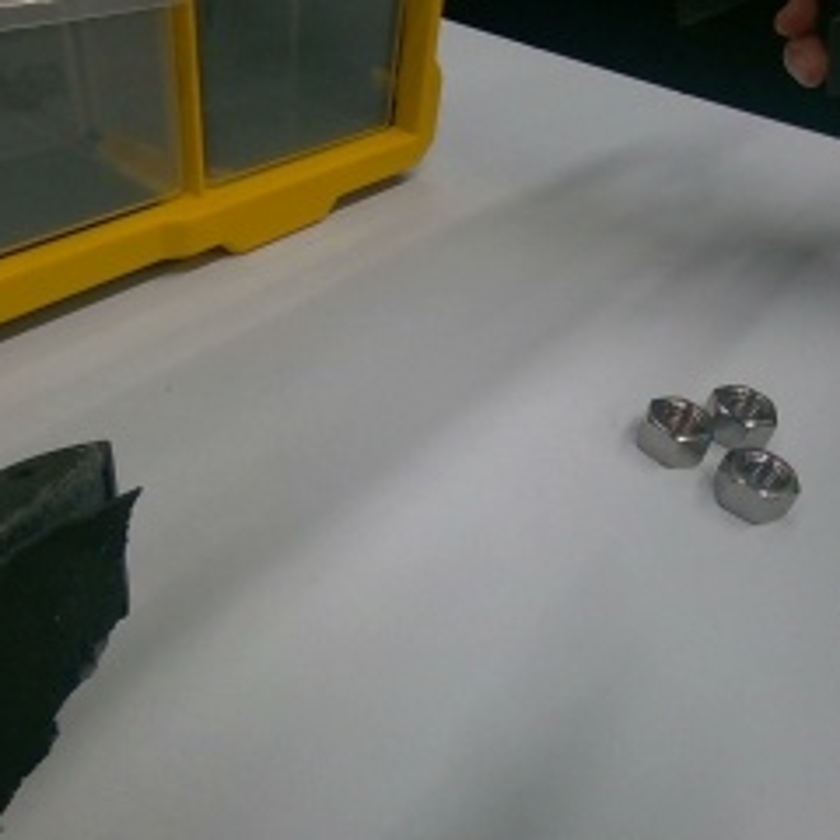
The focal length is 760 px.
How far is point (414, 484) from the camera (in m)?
0.223
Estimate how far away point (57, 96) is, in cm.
22.9
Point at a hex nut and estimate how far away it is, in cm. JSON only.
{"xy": [747, 418], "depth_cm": 24.5}
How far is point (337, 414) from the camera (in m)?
0.242
